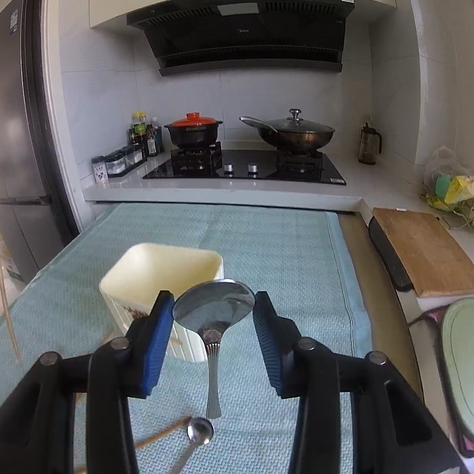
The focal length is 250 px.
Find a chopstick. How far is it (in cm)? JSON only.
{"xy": [160, 436], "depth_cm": 23.5}
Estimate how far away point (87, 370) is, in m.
0.063
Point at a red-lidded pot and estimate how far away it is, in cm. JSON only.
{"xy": [194, 131], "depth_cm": 93.0}
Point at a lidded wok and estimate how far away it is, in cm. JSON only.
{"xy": [296, 133], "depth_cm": 77.3}
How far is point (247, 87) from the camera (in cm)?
106.7
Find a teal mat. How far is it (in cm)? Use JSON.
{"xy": [256, 235], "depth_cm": 63.4}
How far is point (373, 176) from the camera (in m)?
0.809
